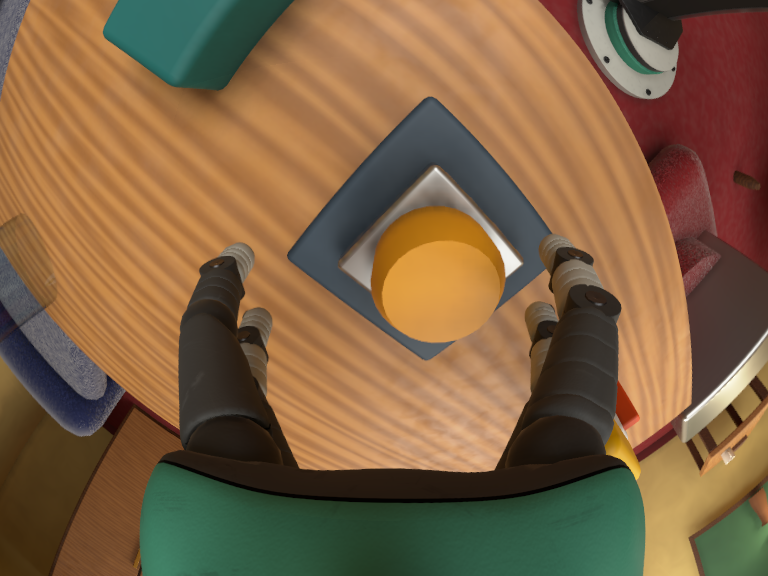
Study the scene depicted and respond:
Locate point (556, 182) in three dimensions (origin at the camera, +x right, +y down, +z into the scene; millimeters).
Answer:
(117, -72, 169)

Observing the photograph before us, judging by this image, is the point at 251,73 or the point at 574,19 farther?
the point at 574,19

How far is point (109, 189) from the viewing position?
0.17 m

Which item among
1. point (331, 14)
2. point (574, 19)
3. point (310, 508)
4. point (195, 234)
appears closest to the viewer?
point (310, 508)

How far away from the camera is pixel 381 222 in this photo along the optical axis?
0.17 meters

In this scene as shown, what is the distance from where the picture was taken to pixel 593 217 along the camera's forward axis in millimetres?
179

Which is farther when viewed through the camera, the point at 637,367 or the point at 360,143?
the point at 637,367

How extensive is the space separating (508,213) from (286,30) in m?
0.19

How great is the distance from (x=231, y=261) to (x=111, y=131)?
0.700ft

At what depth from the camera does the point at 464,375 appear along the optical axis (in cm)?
26.2

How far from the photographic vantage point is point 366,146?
0.17m

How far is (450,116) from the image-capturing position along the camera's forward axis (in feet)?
0.50

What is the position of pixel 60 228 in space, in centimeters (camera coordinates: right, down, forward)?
(-38.0, -7.0, 19.2)

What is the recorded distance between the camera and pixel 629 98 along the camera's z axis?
62.4cm

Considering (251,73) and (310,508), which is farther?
(251,73)

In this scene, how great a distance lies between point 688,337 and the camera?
237 millimetres

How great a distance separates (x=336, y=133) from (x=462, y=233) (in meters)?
0.10

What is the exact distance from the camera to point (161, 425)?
5.873 ft

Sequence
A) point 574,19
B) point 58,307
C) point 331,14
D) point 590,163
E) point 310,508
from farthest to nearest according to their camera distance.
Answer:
point 574,19, point 58,307, point 590,163, point 331,14, point 310,508

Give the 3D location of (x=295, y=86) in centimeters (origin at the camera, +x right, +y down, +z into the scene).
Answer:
(-5.4, -12.3, 14.6)

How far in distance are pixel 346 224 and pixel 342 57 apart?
108 mm

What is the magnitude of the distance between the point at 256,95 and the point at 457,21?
5.20 inches

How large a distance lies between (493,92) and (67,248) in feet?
1.49
